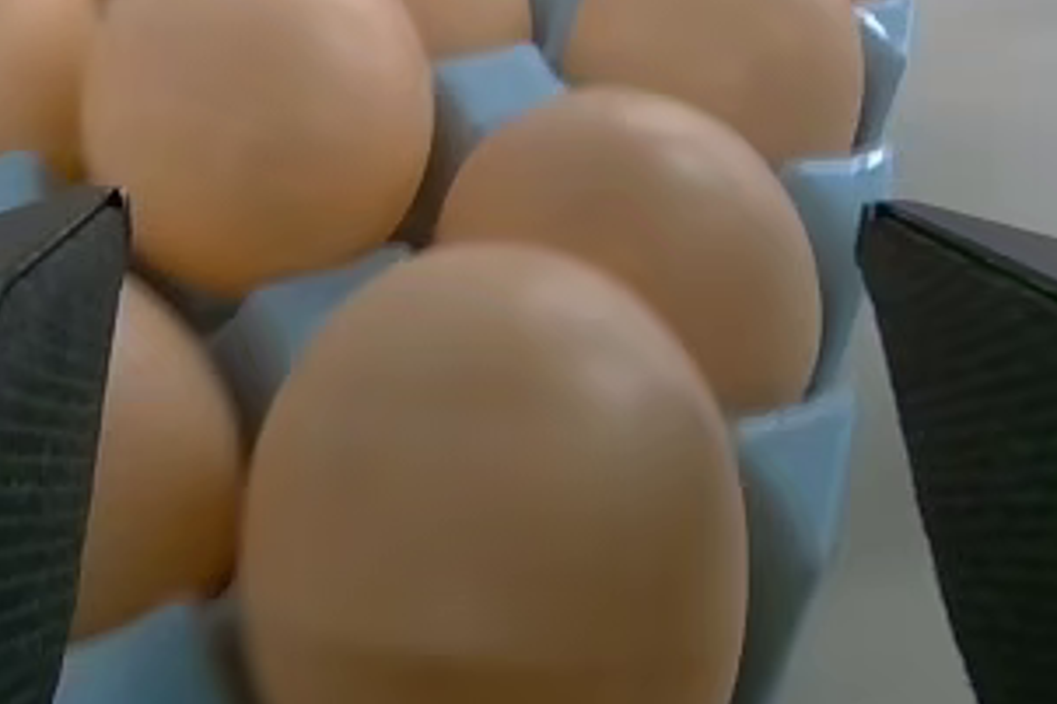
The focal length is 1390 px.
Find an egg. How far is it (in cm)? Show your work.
Pixel: (488, 555)
Edges: (239, 577), (747, 577)
Span in pixels = 747 - 239 = 508 px
True span: about 3.8 cm
Depth = focal length * true span / span in pixels = 1390 * 3.8 / 508 = 10.4 cm
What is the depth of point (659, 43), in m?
0.185
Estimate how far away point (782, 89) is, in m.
0.179
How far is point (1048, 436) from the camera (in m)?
0.077
